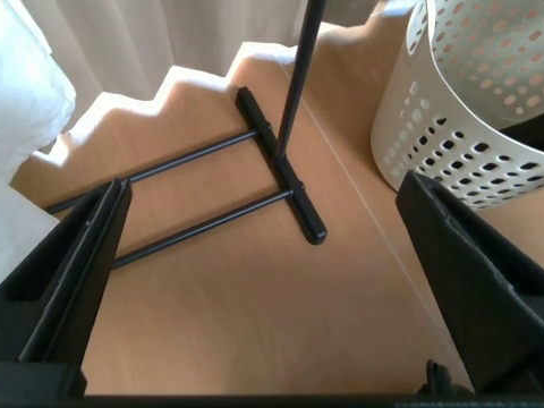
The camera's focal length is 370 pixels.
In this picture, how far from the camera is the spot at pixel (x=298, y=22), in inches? 34.6 inches.
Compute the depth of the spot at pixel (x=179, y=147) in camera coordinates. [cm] Looks like 84.5 centimetres.
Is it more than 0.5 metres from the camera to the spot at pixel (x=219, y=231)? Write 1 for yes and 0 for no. 1
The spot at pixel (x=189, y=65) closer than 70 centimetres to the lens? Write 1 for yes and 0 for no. 0
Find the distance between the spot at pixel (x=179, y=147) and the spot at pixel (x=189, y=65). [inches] 7.9 inches
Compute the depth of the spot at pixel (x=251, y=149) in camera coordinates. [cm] Depth: 85.7 centimetres.
